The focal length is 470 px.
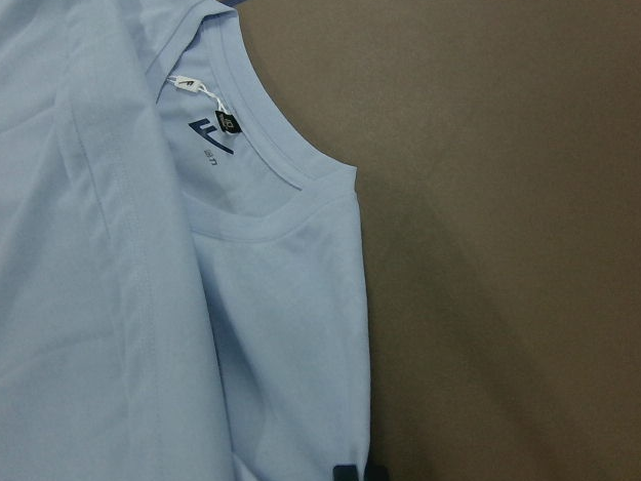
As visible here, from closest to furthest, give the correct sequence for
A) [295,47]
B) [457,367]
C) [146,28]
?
[457,367]
[295,47]
[146,28]

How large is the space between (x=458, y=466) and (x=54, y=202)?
26.6 centimetres

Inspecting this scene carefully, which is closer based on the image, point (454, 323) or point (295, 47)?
point (454, 323)

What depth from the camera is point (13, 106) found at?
32.4 cm

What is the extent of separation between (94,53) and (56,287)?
0.556 ft

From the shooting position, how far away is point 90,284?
0.866ft

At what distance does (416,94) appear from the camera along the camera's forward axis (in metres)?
0.277

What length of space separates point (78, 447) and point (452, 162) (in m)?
0.240

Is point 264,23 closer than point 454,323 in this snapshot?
No

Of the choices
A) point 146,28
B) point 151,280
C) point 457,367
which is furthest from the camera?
point 146,28

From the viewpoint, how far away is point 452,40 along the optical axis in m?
0.287

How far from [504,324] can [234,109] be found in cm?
19.7

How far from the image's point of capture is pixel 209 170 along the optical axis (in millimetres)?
279

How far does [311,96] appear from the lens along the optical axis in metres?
0.287

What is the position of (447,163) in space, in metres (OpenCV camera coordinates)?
(0.069, -0.042, 0.257)

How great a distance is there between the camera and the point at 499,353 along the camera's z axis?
0.218 meters

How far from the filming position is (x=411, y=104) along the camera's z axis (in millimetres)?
275

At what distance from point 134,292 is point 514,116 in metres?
0.228

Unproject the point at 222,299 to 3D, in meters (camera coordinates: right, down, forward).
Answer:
(-0.050, 0.031, 0.243)

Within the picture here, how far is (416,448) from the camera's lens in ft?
0.687

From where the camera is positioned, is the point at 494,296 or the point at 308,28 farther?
the point at 308,28

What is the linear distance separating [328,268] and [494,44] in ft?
0.564

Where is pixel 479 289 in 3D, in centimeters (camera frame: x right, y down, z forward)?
(7.7, 2.4, 23.0)
